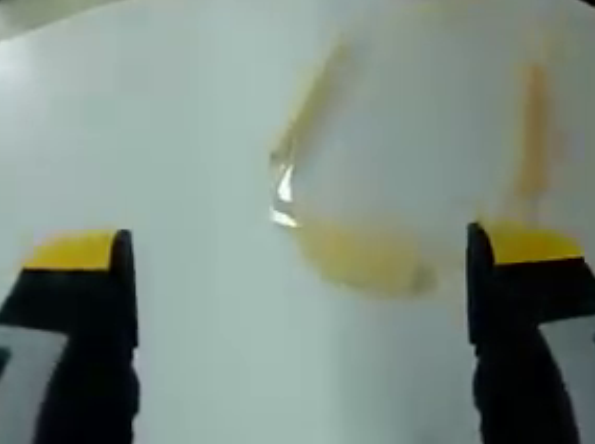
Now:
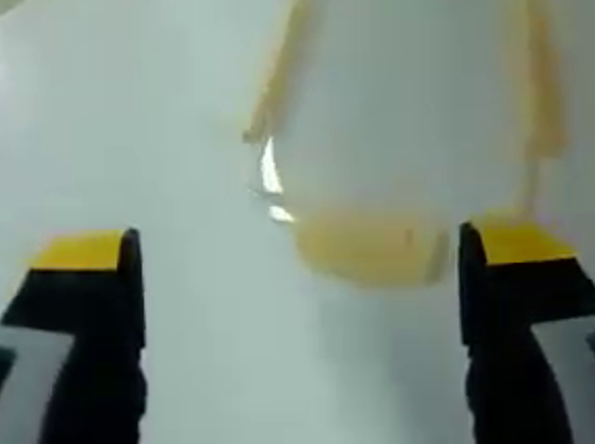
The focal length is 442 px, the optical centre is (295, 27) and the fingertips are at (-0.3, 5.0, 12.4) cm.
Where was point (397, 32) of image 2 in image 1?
[415, 84]
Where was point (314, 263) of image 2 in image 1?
[325, 273]
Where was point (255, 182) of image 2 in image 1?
[272, 198]
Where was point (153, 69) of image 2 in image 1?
[193, 93]
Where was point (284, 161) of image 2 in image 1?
[303, 185]
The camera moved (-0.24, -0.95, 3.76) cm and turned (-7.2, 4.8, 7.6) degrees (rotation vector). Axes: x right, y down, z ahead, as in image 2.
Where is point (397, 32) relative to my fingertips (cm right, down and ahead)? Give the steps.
Match in image 1: (415, 84)
Lens distortion: too large to triangulate
Estimated depth ≈ 26.1 cm
Right of the camera ≈ 6.2 cm
Down from the camera ≈ 0.3 cm
From the fingertips = (right, down, depth) - fingertips = (6.2, 0.3, 26.1) - (-0.3, 5.0, 12.4) = (6.5, -4.7, 13.7) cm
Between the fingers? no
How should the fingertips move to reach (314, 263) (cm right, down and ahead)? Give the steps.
Match in image 1: (325, 273)
Lens distortion: large, but it mostly cancels out here
Without the rotation = (325, 273) rotated by (7.2, -4.8, -7.6) degrees = (314, 201)
Parallax in y = 201 - 263 = -62 px
Pixels from centre = 201 - 27 = 174 px
Depth = (focal length * move down - pixels from centre * move ahead) / parallax = (442 * (-0.95) - 174 * 3.76) / (-62) = (-419.9 - 654.24) / (-62) = -1074.14 / (-62) = 17.3 cm
Right of the camera ≈ 0.8 cm
Down from the camera ≈ 10.3 cm
From the fingertips = (right, down, depth) - fingertips = (0.8, 10.3, 17.3) - (-0.3, 5.0, 12.4) = (1.1, 5.3, 4.9) cm
Between the fingers? no
